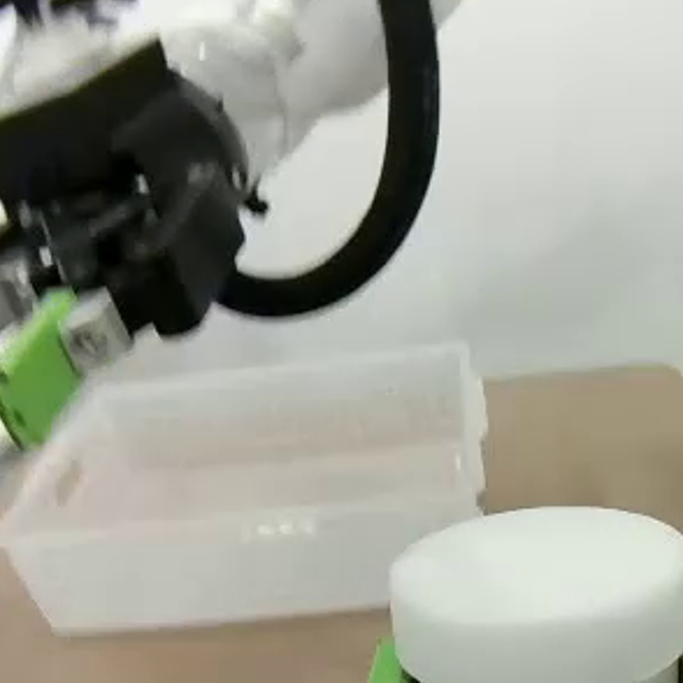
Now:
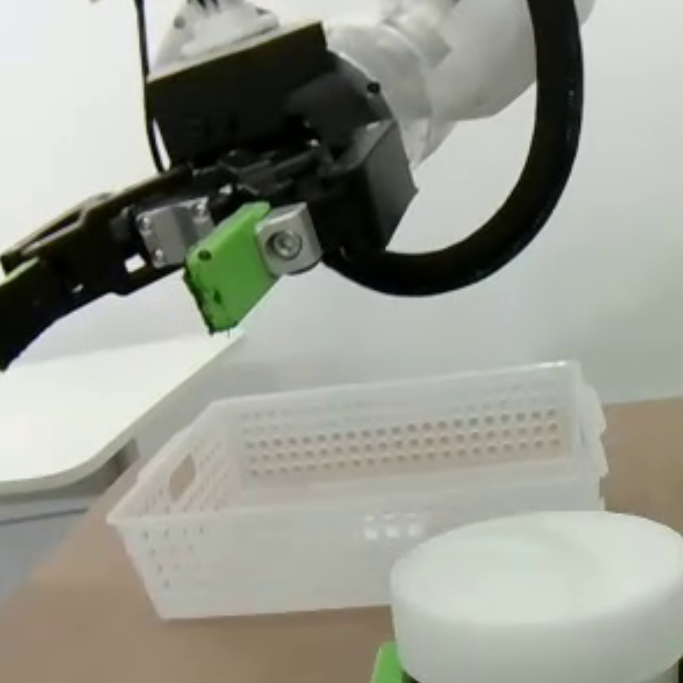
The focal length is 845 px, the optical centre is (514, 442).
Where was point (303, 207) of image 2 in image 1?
[108, 298]
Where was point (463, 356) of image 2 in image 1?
[371, 311]
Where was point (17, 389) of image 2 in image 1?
out of view
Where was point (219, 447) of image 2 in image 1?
[109, 442]
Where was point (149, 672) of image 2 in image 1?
out of view
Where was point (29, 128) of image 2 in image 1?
out of view
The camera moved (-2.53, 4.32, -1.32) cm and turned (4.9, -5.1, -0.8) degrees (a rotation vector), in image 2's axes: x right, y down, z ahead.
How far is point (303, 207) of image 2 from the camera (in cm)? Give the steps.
Match in image 1: (108, 298)
Lens distortion: too large to triangulate
Estimated depth ~ 22.1 cm
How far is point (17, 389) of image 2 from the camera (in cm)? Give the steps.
Match in image 1: out of view, so can't triangulate
Estimated depth ~ 117.3 cm
